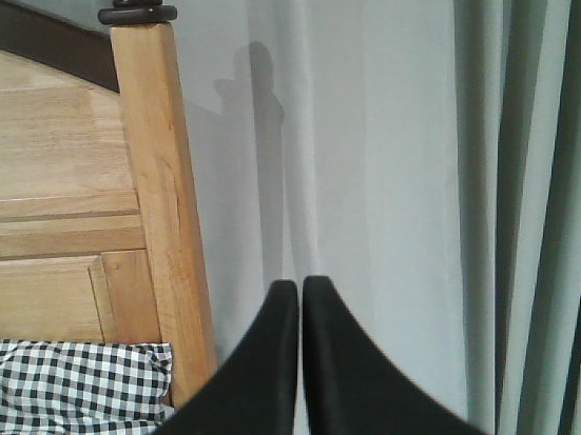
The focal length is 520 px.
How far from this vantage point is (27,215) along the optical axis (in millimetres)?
717

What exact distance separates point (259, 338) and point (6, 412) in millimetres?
741

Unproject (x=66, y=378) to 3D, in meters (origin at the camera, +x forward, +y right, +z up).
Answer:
(0.738, -0.304, -0.219)

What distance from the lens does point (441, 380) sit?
34.50 inches

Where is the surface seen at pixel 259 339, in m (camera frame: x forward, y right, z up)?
(0.092, -0.005, -0.021)

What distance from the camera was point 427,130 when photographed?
774 millimetres

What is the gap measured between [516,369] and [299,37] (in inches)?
28.81

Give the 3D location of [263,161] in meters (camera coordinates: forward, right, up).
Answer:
(0.828, -0.043, 0.089)

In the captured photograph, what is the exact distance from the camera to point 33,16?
0.627 metres

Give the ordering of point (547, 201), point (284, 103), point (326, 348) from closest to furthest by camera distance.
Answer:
point (326, 348), point (284, 103), point (547, 201)

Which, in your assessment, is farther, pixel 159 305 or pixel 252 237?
pixel 252 237

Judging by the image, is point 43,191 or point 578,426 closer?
point 43,191

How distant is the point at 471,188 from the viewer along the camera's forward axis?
88.7 centimetres

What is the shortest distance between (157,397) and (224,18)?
554mm

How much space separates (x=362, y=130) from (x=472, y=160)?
0.215 metres

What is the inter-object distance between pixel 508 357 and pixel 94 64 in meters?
0.864

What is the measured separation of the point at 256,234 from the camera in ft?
2.820

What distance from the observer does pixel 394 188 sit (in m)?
0.807

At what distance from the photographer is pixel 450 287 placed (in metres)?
0.837

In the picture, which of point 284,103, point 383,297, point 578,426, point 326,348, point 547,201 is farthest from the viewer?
point 578,426

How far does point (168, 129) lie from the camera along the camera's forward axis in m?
0.662

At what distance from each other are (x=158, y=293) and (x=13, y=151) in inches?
10.54

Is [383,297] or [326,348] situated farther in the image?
[383,297]
